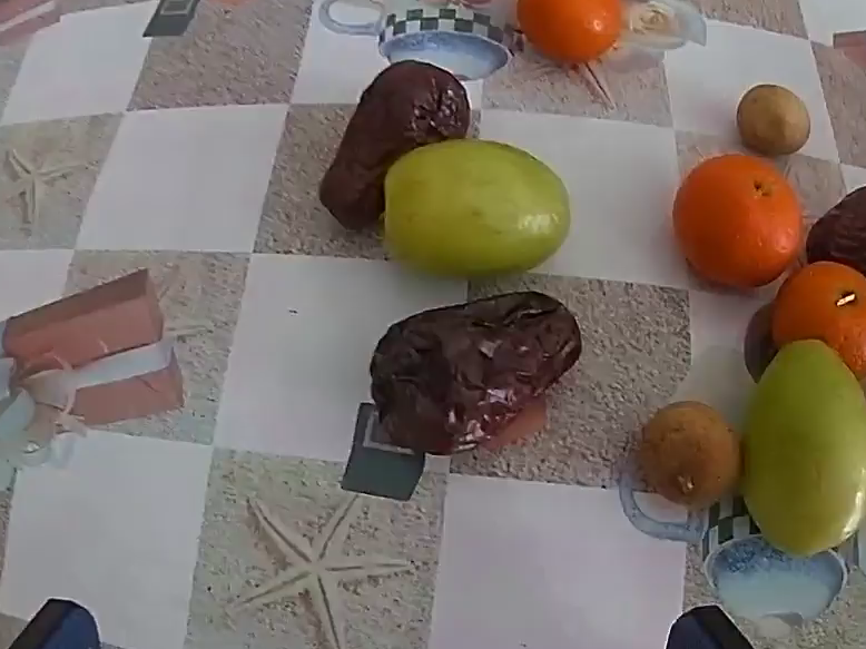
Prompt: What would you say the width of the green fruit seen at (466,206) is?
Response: About 4.9 cm

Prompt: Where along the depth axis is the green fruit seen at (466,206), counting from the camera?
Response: About 17.0 cm

